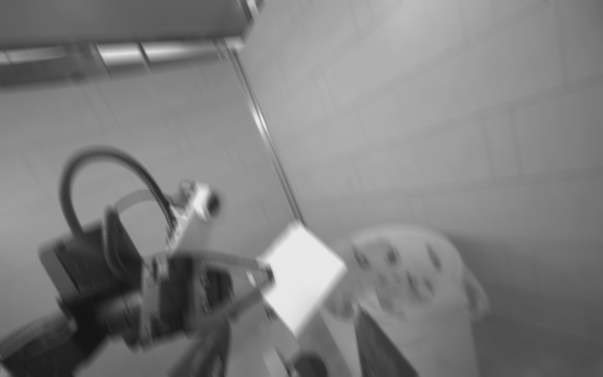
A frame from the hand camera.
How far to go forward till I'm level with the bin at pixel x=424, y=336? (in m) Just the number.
0.114
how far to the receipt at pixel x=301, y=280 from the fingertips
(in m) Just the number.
0.104
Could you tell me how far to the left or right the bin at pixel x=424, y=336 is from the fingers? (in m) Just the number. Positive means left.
-0.174
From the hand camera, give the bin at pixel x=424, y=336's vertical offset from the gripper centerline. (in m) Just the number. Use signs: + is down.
+0.188
